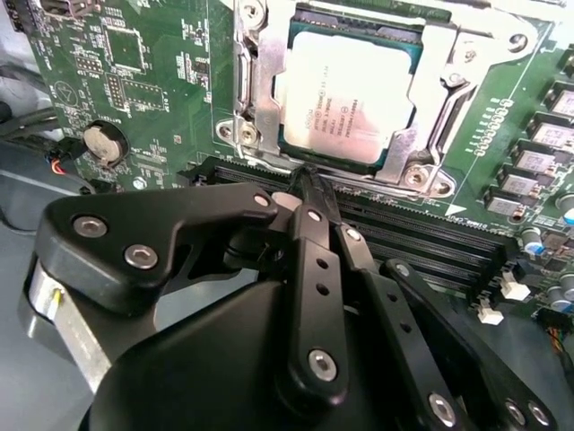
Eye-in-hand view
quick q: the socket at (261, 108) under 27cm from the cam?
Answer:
yes
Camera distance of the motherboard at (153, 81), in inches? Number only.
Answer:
6.0
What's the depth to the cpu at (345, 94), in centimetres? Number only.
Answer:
12.4
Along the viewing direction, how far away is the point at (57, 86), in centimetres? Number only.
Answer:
17.2
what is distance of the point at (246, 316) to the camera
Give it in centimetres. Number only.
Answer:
7.7
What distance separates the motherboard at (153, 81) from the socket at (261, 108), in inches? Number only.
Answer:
2.1
